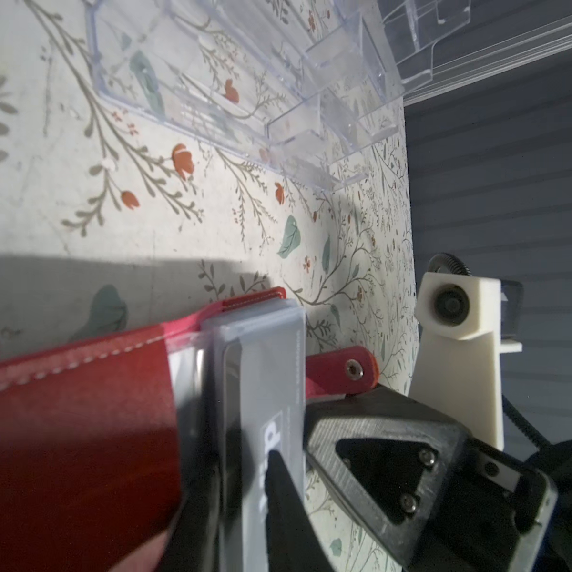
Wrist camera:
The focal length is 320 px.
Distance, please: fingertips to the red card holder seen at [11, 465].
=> I estimate 59 millimeters.
